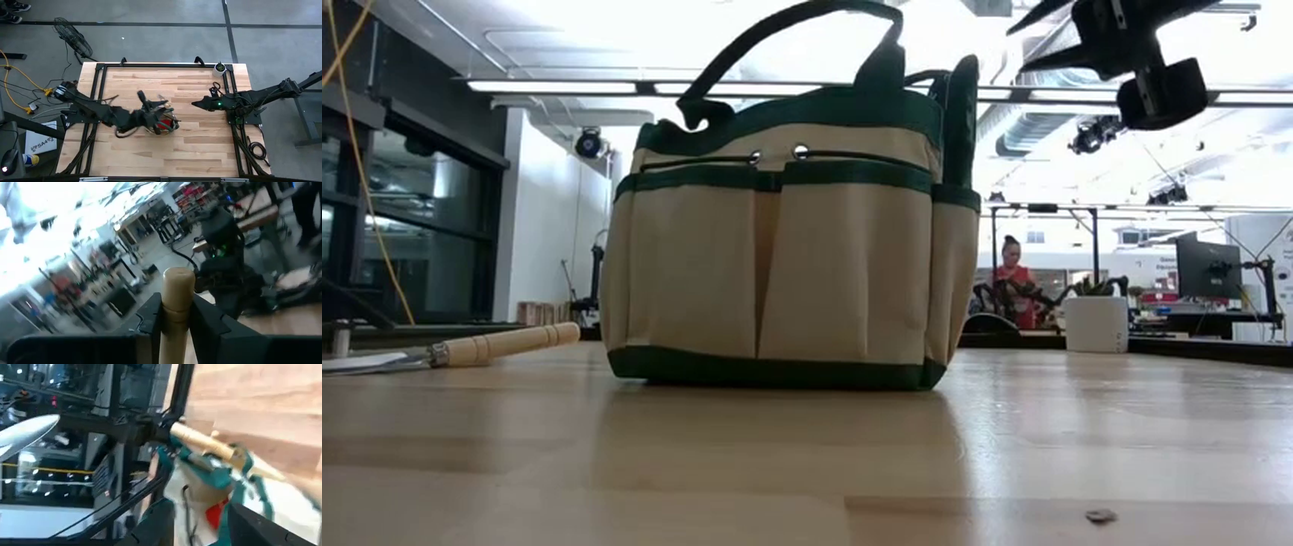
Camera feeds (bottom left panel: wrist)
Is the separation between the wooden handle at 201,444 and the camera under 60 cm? yes
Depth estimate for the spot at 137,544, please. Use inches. 2.6 in
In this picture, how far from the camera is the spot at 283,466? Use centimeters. 34.6 cm
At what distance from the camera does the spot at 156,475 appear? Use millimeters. 775 mm
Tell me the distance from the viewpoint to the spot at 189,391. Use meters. 0.696 m
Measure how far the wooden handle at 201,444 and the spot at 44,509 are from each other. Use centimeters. 384.3 cm
